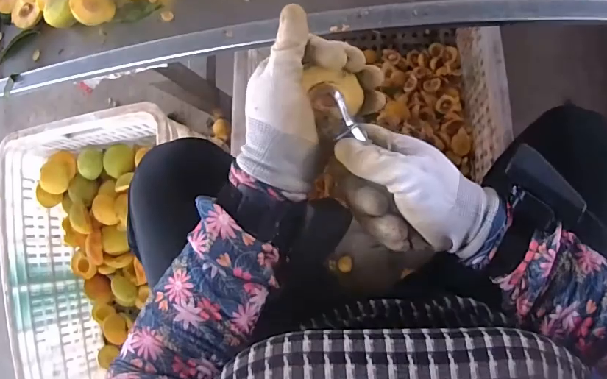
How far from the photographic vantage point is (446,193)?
30.2 centimetres

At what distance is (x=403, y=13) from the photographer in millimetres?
376

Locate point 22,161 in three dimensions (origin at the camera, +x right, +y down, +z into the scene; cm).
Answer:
(-51.5, -4.5, 71.7)

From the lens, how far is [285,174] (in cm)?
33.2

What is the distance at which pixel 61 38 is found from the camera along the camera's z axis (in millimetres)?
515

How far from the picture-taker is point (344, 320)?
40.9 cm

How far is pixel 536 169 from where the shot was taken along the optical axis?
0.303 metres

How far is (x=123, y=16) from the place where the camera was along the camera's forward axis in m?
0.489

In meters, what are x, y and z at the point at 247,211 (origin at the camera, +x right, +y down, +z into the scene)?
(-0.040, 0.016, 0.327)

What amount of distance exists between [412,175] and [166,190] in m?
0.240

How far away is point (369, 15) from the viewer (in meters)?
0.382

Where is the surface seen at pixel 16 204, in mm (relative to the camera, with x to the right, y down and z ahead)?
(-508, 32, 688)

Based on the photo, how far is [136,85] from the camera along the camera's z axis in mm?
969
